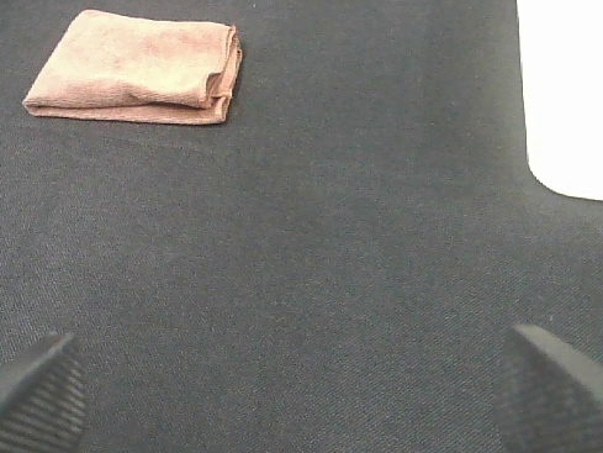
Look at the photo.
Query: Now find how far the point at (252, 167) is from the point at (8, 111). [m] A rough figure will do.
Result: My estimate is 0.20 metres.
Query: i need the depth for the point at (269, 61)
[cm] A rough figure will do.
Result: The point at (269, 61) sits about 52 centimetres away.
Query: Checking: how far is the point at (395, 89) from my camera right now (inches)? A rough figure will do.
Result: It's roughly 20 inches from the lens.
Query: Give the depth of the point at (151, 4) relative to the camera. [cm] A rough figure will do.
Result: I'd say 57 centimetres.
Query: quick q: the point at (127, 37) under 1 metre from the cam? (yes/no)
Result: Yes
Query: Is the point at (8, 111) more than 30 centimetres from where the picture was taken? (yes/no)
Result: Yes
